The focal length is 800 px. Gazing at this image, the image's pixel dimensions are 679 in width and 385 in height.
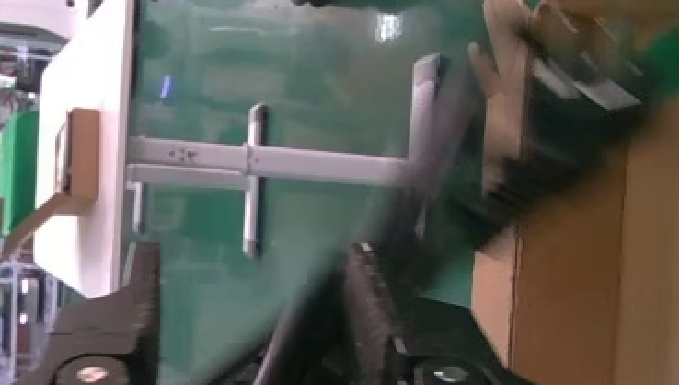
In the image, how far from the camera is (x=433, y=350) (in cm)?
13.0

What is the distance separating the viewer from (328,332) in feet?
0.556

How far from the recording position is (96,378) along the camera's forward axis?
0.372 feet

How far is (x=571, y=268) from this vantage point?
0.358 m

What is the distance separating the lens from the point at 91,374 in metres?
0.114

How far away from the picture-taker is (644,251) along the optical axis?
14.08 inches

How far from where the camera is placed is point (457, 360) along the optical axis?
0.417 feet

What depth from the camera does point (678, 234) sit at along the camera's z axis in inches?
13.55
